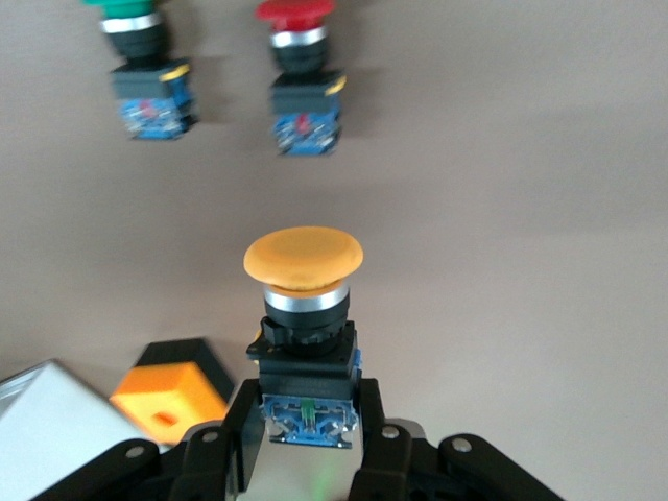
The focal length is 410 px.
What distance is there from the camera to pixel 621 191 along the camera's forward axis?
9.91 inches

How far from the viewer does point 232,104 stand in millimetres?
255

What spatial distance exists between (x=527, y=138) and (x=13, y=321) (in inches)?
20.46

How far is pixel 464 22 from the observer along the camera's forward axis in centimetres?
21.0

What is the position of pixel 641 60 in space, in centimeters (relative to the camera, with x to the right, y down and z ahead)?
(15.9, -10.0, 20.9)

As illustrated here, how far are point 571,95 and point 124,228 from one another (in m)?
0.329

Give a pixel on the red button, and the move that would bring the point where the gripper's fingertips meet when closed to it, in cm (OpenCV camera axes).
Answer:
(301, 73), offset (-0.8, -15.6, 5.3)

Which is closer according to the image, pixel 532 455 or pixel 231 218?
pixel 231 218

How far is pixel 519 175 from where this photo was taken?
25.5 centimetres

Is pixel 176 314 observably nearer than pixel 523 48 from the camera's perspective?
No

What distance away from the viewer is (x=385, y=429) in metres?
0.117

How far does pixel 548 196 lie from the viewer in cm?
26.1

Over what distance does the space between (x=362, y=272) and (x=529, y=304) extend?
0.134 metres

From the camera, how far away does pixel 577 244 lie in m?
0.278

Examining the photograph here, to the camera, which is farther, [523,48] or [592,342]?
[592,342]

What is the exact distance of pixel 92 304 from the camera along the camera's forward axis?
393mm

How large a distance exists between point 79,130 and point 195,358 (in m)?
0.216

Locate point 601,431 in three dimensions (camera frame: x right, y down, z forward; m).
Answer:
(0.265, 0.179, 0.399)

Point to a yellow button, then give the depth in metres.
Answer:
[305, 303], 0.130 metres
